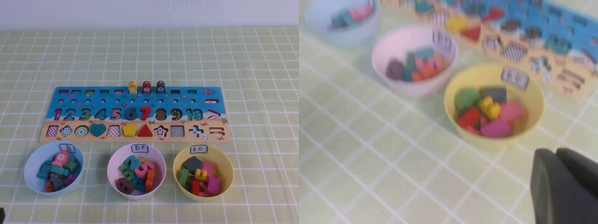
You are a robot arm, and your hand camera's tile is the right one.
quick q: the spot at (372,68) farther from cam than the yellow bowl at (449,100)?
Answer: Yes
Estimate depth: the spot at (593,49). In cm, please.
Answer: Approximately 43.9 centimetres
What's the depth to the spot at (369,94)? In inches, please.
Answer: Approximately 16.4 inches
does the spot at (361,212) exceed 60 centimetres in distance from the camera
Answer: No
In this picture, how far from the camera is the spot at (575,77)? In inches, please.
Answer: Approximately 16.1 inches
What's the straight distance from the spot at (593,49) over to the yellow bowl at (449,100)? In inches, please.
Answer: Approximately 9.7 inches
